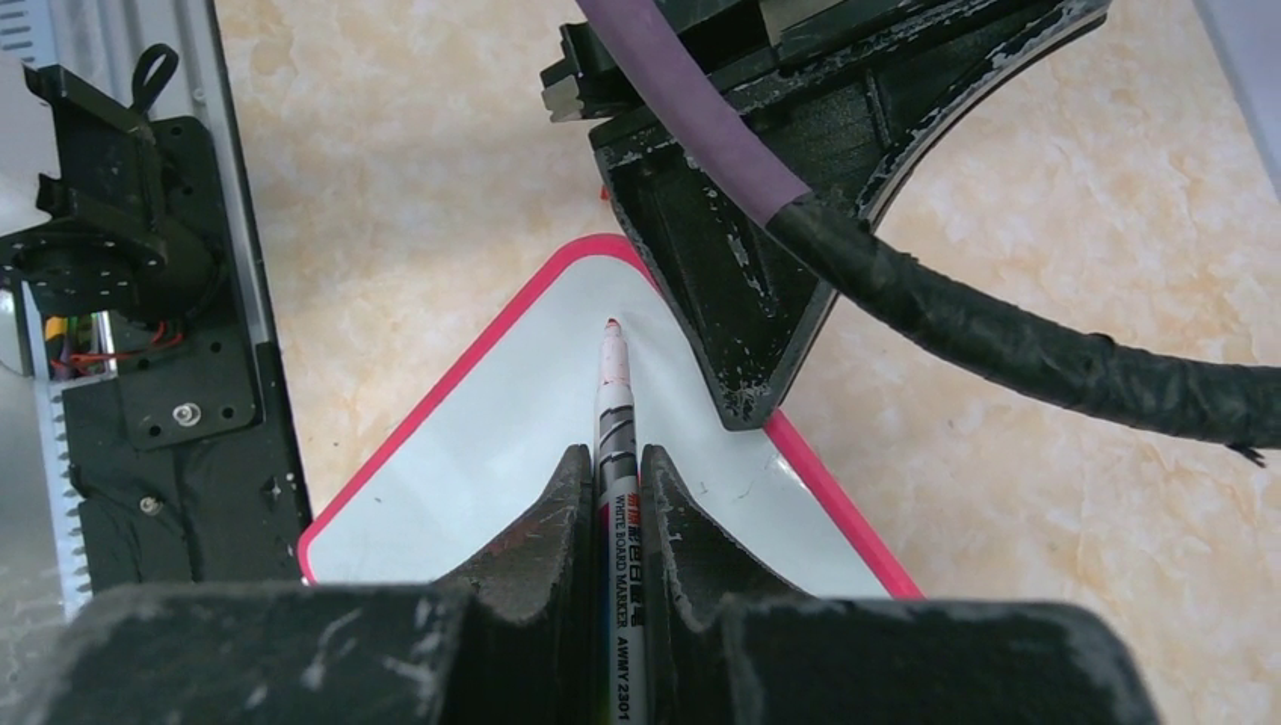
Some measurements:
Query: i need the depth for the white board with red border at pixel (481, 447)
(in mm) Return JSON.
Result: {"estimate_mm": 242}
